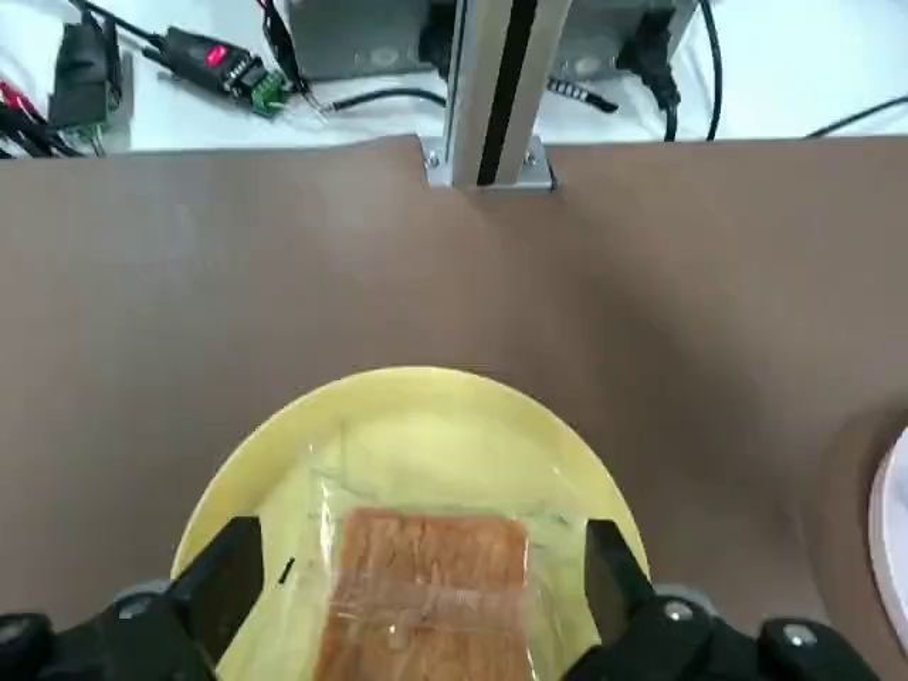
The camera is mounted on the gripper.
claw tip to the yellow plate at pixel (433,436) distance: 9 centimetres.
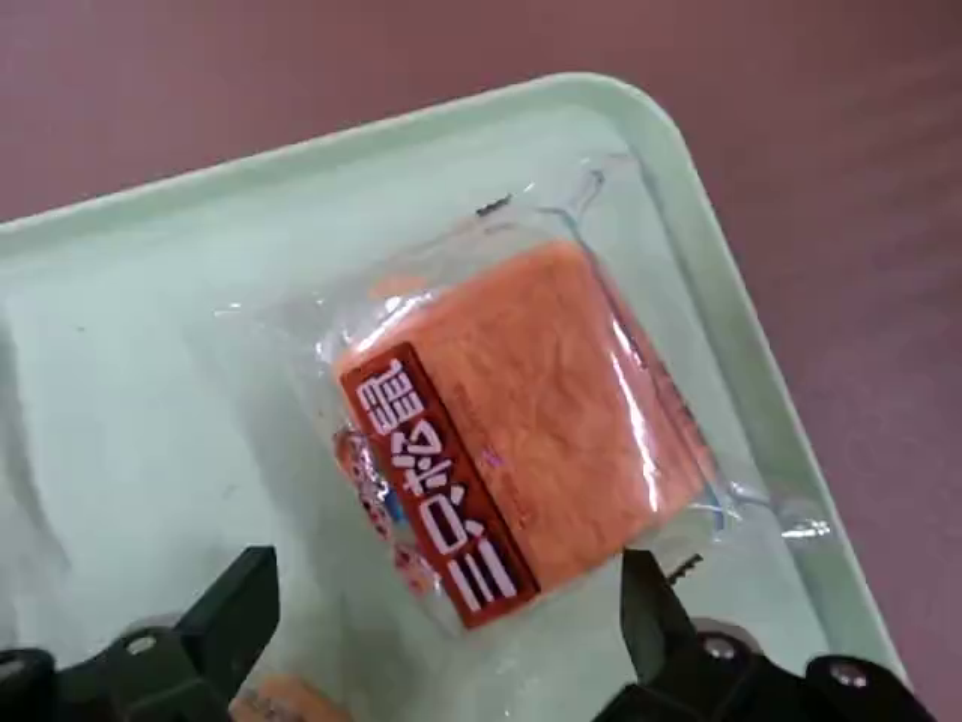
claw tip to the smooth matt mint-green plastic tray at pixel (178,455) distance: 9 centimetres.
